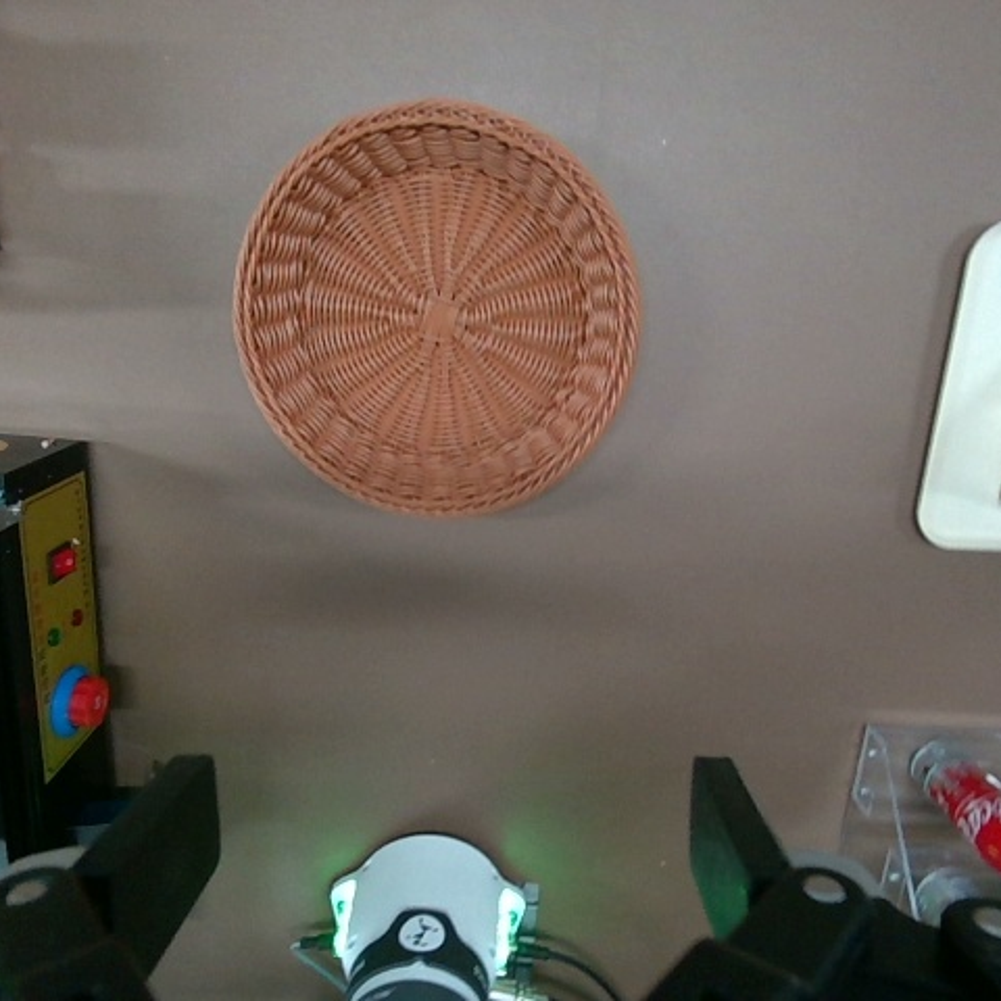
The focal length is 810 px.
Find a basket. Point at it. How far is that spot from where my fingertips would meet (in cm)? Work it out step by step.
Where the fingertips would meet: at (460, 770), depth ≈ 16.3 cm
Basket: at (438, 293), depth ≈ 61.4 cm
Forward = object depth − fingertip depth = 61.4 − 16.3 = 45.1 cm
Right of the fingertips ≈ -5.0 cm
Down from the fingertips ≈ -21.8 cm
Distance = √(forward² + right² + down²) = √(45.1² + (-5.0)² + (-21.8)²) = 50.3 cm
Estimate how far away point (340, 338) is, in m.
0.626
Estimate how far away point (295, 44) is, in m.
0.578
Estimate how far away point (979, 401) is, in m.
0.658
